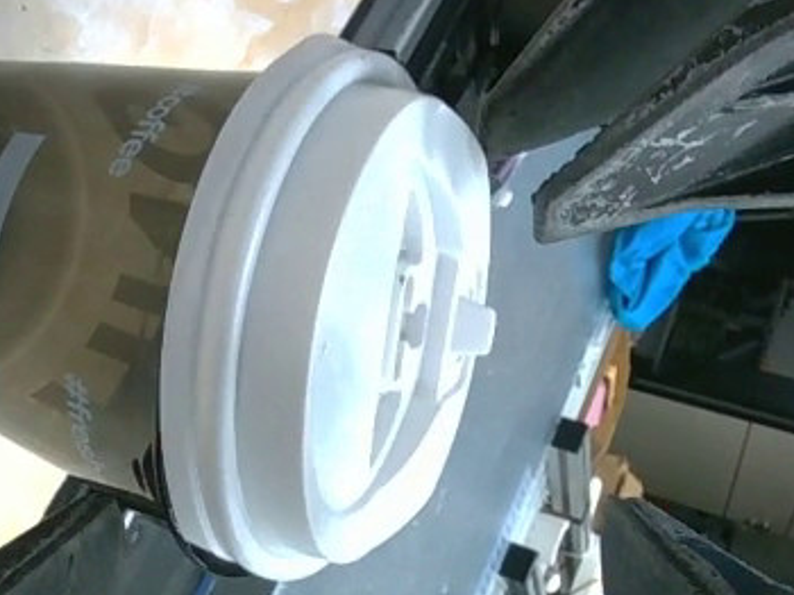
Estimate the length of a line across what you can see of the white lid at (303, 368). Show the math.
Real size ≈ 7.3 cm
Edges: (230, 559), (413, 87)
Size in pixels = √((413 - 230)² + (559 - 87)²) = 506 px
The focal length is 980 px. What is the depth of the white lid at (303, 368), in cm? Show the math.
Distance from the camera = focal length · real size / size in pixels = 980 · 7.3 / 506 = 14.1 cm
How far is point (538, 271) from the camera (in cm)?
64.1
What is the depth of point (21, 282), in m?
0.15
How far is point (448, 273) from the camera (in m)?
0.17
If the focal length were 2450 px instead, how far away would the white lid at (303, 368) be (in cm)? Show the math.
Distance from the camera = focal length · real size / size in pixels = 2450 · 7.3 / 506 = 35.3 cm
